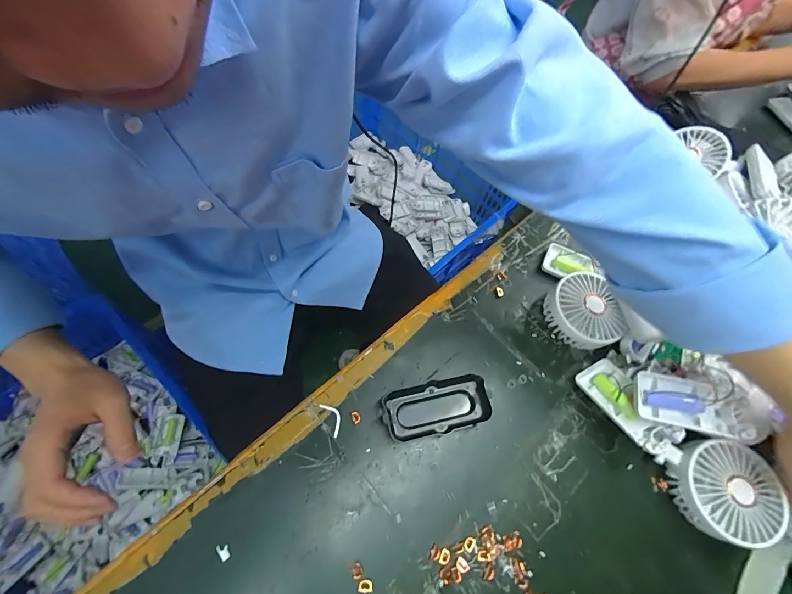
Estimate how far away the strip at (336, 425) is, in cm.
34.9
